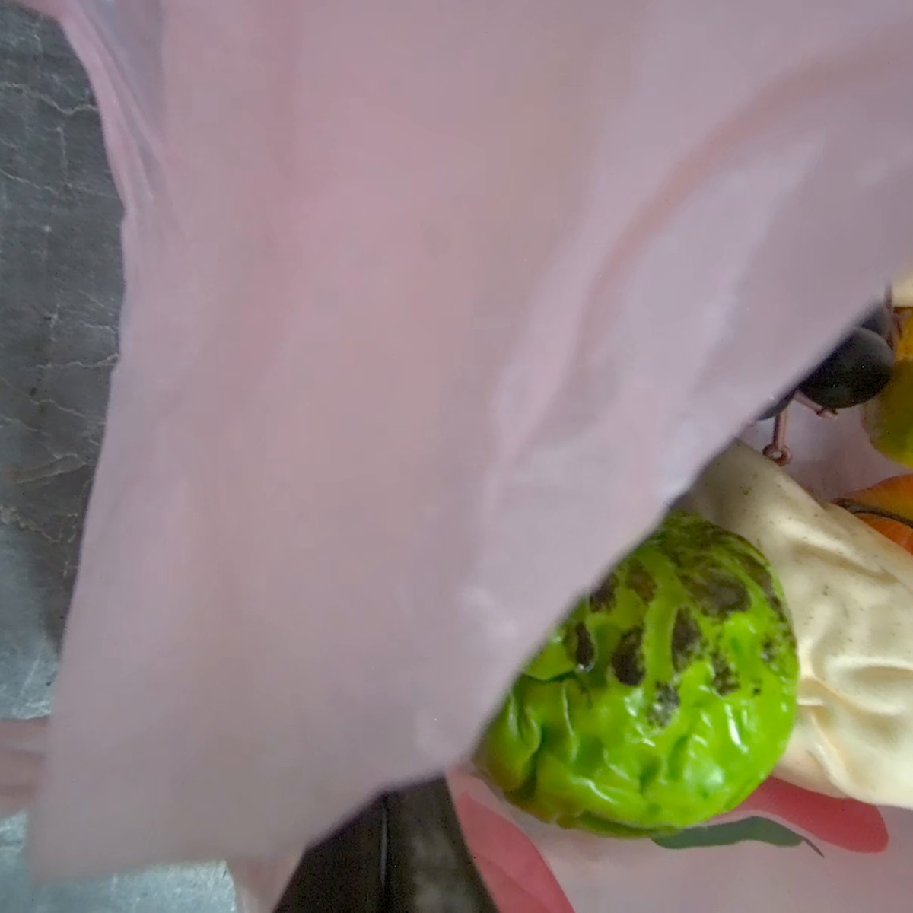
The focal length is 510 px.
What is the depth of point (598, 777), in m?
0.093
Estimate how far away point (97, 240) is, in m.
0.124
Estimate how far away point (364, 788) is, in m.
0.071
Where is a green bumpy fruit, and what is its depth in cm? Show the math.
Location: (639, 733)
Opposite edges: (566, 619), (761, 781)
Size in the image = sqrt((761 - 566)^2 + (781 - 619)^2) = 254 px
Physical size ≈ 4.7 cm
Depth = focal length * physical size / size in the image = 510 * 4.7 / 254 = 9.4 cm
